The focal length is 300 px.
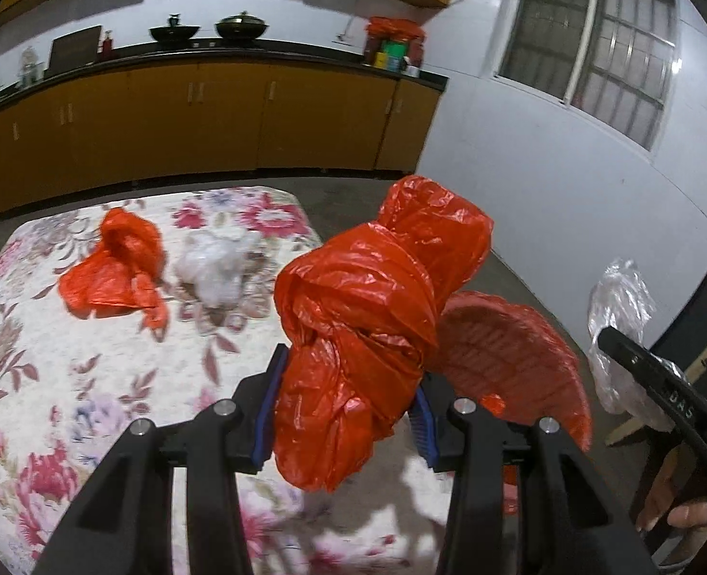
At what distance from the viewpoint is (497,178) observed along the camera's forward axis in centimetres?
146.7

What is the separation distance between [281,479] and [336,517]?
0.05m

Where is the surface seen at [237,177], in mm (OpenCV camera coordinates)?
(-681, -647, 1552)

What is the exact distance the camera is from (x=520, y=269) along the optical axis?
1447 millimetres

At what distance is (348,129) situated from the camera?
5.314 feet

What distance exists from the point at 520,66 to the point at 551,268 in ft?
4.26

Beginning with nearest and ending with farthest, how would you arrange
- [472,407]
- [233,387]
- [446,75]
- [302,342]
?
[472,407], [302,342], [233,387], [446,75]

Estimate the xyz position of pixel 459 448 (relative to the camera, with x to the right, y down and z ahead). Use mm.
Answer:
(28, 42, 64)

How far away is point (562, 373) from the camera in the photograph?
0.33 meters

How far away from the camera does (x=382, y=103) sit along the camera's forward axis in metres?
1.56

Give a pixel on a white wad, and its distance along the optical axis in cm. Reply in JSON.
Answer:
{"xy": [216, 267], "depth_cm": 26.3}

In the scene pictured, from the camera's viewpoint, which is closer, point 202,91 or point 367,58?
point 202,91

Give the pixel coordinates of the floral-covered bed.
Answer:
(59,350)

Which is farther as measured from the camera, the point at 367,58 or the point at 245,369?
the point at 367,58

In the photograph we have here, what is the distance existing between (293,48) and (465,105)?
1.22m

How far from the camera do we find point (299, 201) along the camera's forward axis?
1.50m

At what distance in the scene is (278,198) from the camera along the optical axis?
0.46 metres

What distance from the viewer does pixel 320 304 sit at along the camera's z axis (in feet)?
0.31

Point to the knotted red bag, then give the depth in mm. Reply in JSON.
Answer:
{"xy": [360, 326], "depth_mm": 89}

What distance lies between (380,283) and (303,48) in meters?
2.21
